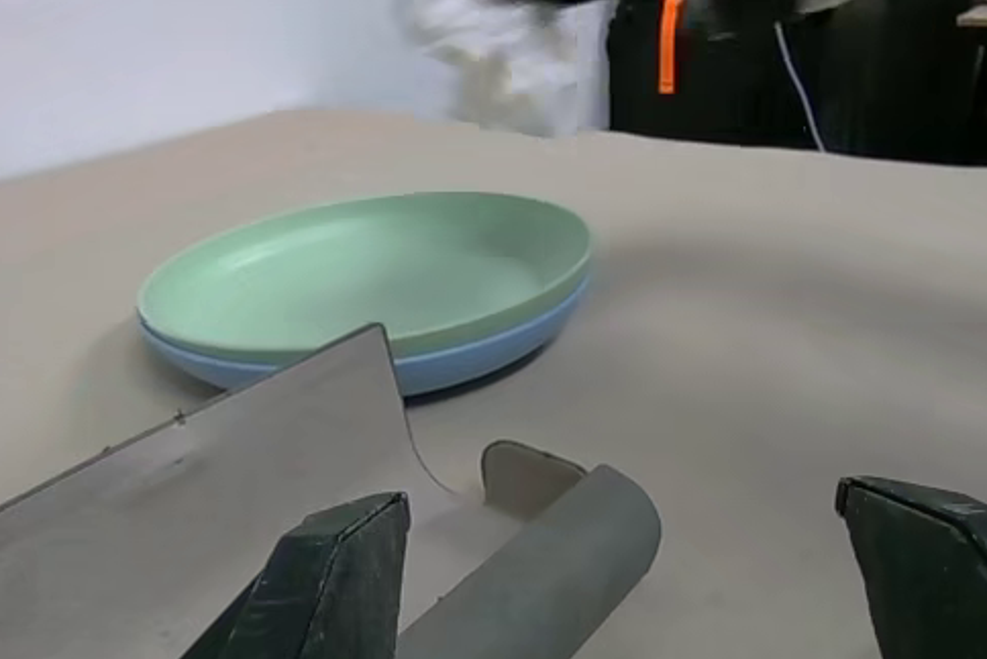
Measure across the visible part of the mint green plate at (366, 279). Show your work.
True span ≈ 19.2 cm
Edges: (140, 301), (589, 258)
Span in pixels = √((589 - 140)² + (301 - 258)²) = 451 px
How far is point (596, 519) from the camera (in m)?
0.206
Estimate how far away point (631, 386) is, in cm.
30.6
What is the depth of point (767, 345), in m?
0.333
